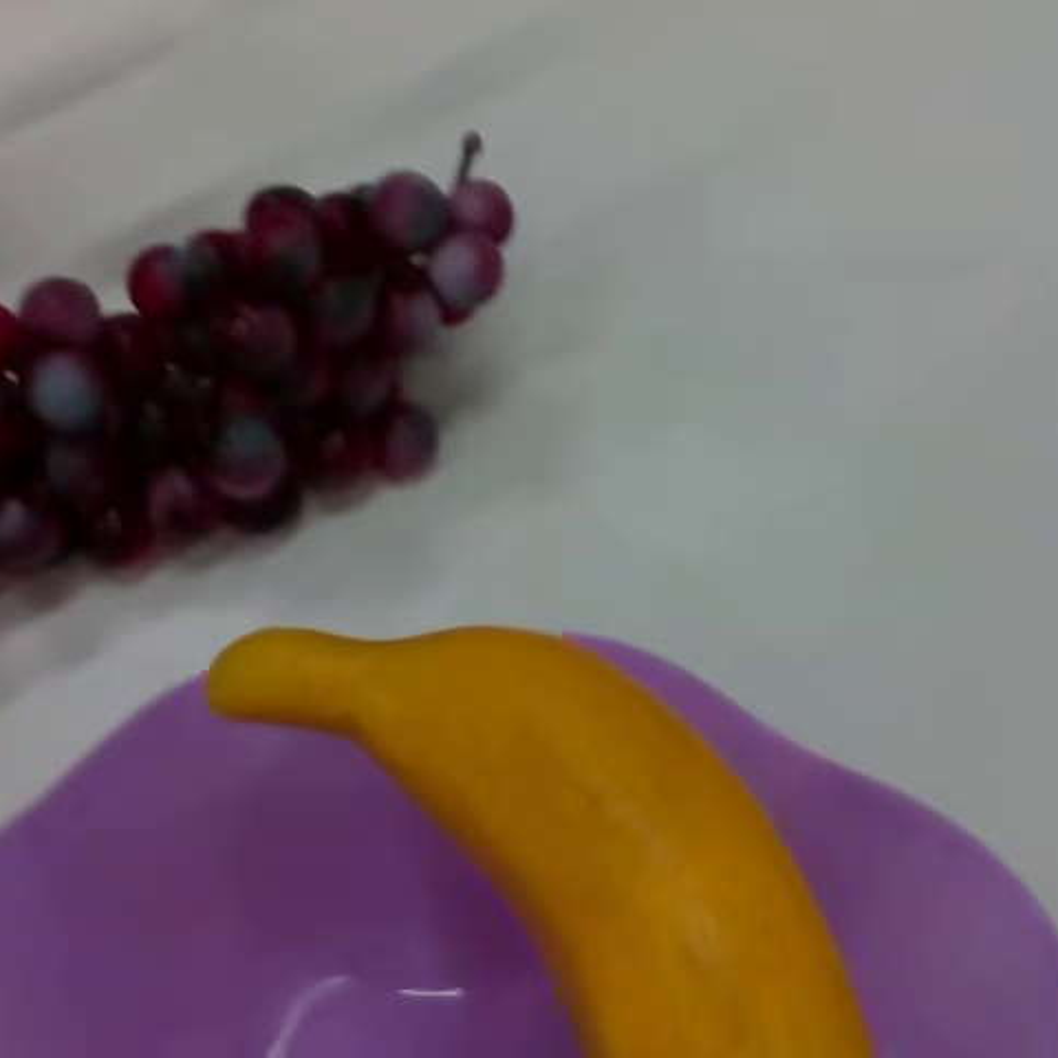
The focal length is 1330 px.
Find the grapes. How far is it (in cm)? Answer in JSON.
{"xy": [137, 441], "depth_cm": 29.9}
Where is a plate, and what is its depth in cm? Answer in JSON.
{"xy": [113, 882], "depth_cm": 23.9}
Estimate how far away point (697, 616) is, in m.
0.299
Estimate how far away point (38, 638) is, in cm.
30.8
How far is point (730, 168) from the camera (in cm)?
38.4
